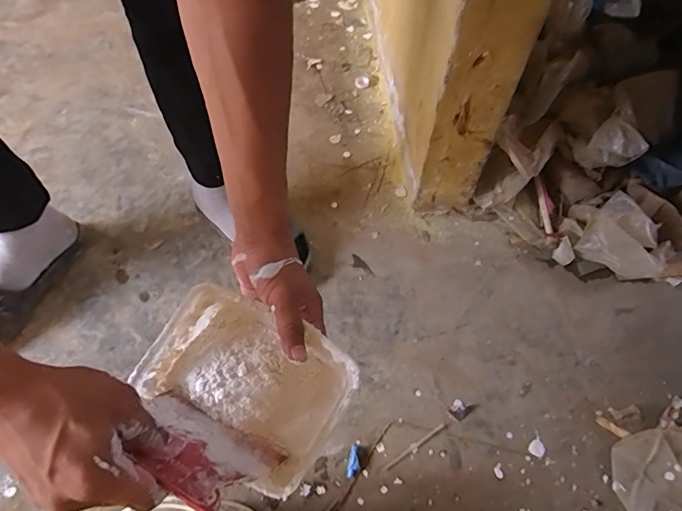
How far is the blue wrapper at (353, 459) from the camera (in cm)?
60.9
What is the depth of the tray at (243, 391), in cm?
38.6
